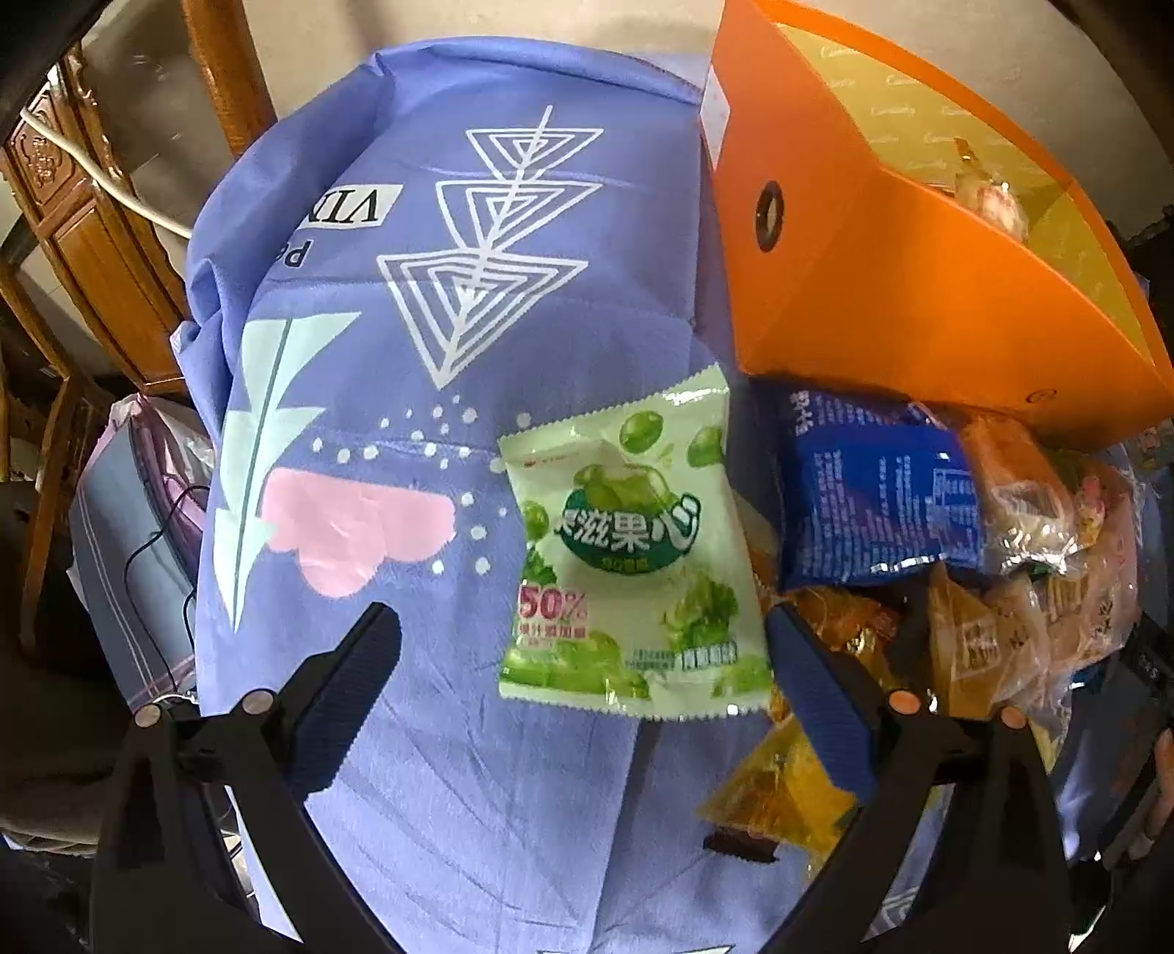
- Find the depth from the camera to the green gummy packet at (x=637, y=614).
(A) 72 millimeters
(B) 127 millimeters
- (B) 127 millimeters
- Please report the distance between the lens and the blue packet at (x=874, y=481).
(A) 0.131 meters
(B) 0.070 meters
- (A) 0.131 meters
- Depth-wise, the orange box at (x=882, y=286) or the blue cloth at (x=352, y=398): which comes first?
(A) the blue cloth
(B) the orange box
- (B) the orange box
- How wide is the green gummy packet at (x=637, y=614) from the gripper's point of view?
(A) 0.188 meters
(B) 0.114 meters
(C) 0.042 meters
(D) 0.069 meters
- (D) 0.069 meters
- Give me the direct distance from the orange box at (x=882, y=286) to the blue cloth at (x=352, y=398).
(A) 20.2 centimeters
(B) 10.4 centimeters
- (A) 20.2 centimeters
